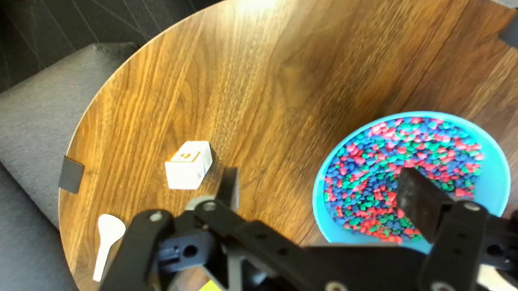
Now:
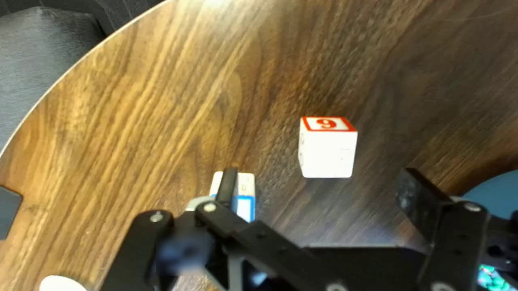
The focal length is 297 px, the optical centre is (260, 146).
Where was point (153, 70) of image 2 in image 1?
[141, 85]
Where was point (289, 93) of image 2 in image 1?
[218, 89]
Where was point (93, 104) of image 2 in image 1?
[113, 108]
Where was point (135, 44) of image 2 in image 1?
[130, 72]
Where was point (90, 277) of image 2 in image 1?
[126, 216]
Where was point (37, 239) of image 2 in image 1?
[94, 192]
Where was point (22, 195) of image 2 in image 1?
[83, 165]
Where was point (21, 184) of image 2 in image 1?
[82, 158]
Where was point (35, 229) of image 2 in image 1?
[92, 186]
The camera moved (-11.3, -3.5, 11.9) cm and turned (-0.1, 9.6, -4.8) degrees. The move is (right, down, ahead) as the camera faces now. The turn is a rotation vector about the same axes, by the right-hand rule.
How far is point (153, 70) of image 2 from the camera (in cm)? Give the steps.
Same point in image 1: (141, 85)
Lens distortion: small
With the camera's turn undone = (141, 85) rotated by (0.1, -9.6, 4.8) degrees = (85, 66)
Disparity in x = 85 - 153 = -68 px
Pixels from centre = 85 - 260 = -175 px
Depth = (focal length * move right - pixels from centre * move ahead) / disparity = (297 * (-11.3) - (-175) * 11.9) / (-68) = (-3356.1 - (-2082.5)) / (-68) = -1273.6 / (-68) = 18.7 cm
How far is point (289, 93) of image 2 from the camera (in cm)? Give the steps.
Same point in image 1: (218, 89)
Lens distortion: small
With the camera's turn undone = (218, 89) rotated by (0.1, -9.6, 4.8) degrees = (171, 81)
Disparity in x = 171 - 289 = -118 px
Pixels from centre = 171 - 260 = -89 px
Depth = (focal length * move right - pixels from centre * move ahead) / disparity = (297 * (-11.3) - (-89) * 11.9) / (-118) = (-3356.1 - (-1059.1)) / (-118) = -2297 / (-118) = 19.5 cm
